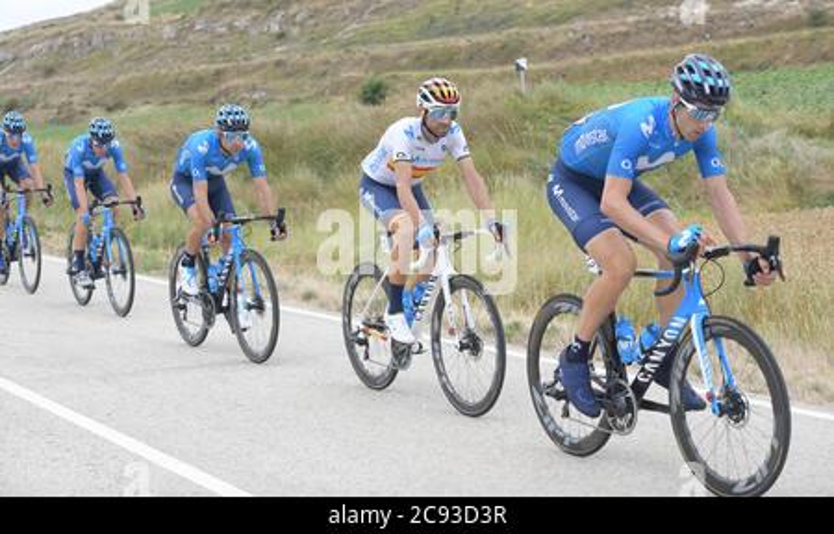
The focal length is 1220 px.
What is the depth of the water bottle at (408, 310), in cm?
815.6
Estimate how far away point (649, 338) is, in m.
5.957
